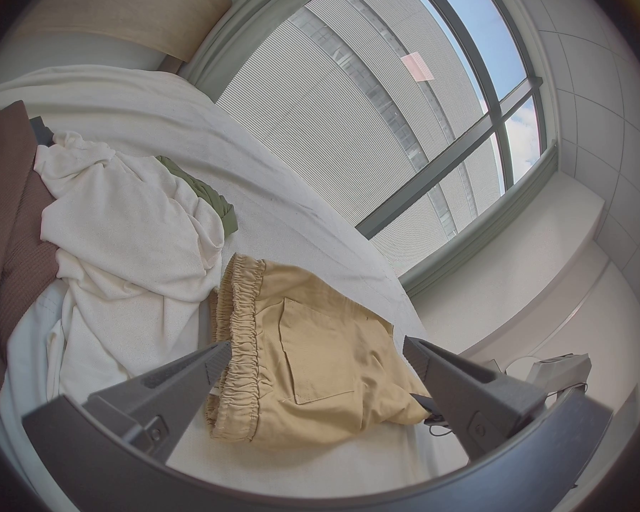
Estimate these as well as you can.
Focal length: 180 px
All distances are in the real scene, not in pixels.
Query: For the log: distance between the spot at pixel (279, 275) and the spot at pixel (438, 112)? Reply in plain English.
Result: The distance from the spot at pixel (279, 275) to the spot at pixel (438, 112) is 1.589 m.
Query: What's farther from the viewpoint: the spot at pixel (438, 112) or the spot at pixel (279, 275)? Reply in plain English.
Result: Ranking the spot at pixel (438, 112) and the spot at pixel (279, 275) by depth, the farther comes out as the spot at pixel (438, 112).
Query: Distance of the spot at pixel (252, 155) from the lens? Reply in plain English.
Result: The spot at pixel (252, 155) sits 0.568 m from the camera.
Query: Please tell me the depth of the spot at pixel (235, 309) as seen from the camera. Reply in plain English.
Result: The z-distance from the camera to the spot at pixel (235, 309) is 0.143 m.
